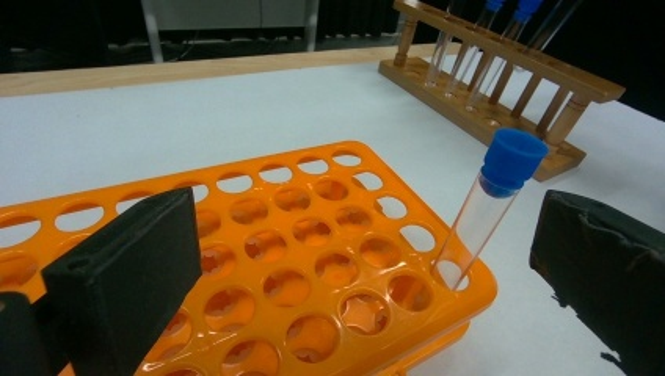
- Which of the two, the wooden tube rack near 585,90 or the blue cap near 516,154, is further from the camera?
= wooden tube rack
- How far off is the orange rack near 317,300 from whoever took this picture? [centimeters] Digits only.
= 13.1
- I'm curious how long the blue cap near 516,154 is. [centimeters] Digits only.
= 2.3
- Could you work out the distance between the blue cap near 516,154 and the wooden tube rack near 585,90? [centimeters] Digits only.
= 21.3
